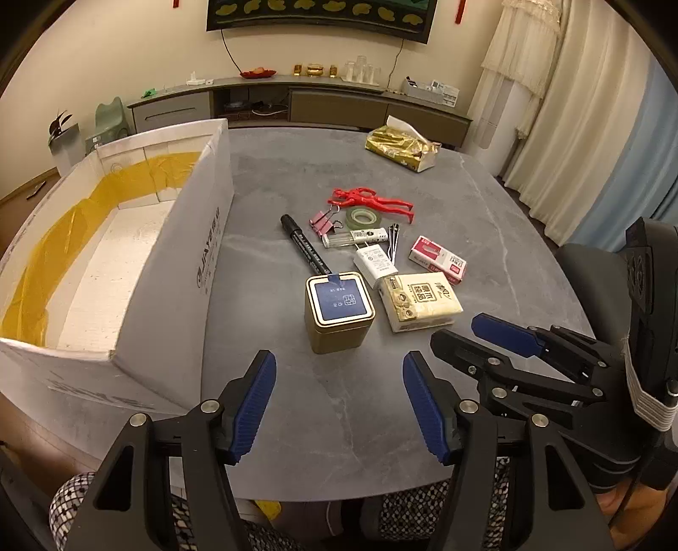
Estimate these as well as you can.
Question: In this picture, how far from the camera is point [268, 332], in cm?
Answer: 23.0 cm

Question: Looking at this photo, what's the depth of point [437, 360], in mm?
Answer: 234 mm

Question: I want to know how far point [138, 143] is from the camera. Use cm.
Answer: 23.6 cm

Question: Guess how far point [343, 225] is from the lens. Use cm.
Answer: 33.2 cm

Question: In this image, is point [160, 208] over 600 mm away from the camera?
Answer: no

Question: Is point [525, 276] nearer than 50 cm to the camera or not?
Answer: yes

